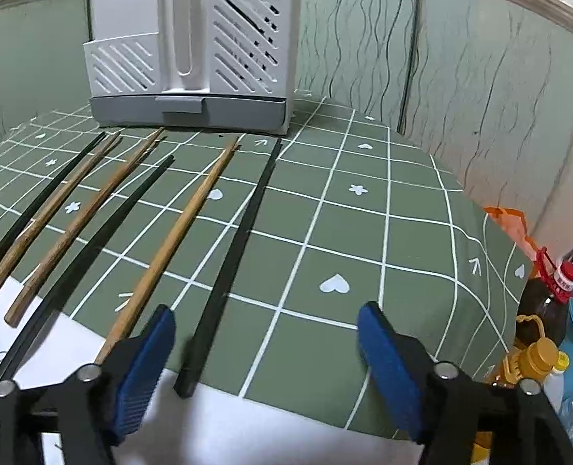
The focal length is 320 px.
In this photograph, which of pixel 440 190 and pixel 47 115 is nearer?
pixel 440 190

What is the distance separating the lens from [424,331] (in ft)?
0.484

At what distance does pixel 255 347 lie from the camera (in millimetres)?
133

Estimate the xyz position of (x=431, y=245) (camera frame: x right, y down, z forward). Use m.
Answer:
(0.095, 0.008, 0.193)

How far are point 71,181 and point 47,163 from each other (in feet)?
0.265

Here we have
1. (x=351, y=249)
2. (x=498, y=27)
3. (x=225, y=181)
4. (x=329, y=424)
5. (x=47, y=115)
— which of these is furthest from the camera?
(x=498, y=27)

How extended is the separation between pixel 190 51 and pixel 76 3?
0.782m

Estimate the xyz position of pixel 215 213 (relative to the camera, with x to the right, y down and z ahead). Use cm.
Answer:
(-4.6, -1.2, 20.4)

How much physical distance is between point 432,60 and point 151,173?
579mm

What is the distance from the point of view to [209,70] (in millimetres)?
278

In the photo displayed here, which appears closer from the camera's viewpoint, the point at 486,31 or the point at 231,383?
the point at 231,383

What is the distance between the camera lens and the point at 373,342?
104mm

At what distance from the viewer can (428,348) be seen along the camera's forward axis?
14.7 cm

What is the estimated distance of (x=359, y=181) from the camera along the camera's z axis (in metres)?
0.250

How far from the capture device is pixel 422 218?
213 millimetres

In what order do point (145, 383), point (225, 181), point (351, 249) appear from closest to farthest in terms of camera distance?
point (145, 383) < point (351, 249) < point (225, 181)

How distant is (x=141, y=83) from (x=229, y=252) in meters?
0.243

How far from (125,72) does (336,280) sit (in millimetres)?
307

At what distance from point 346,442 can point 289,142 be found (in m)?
0.266

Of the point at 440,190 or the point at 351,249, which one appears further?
the point at 440,190

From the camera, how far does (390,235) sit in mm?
200

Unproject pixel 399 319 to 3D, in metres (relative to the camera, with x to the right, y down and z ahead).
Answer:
(0.057, 0.044, 0.149)

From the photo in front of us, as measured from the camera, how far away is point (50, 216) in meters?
0.188
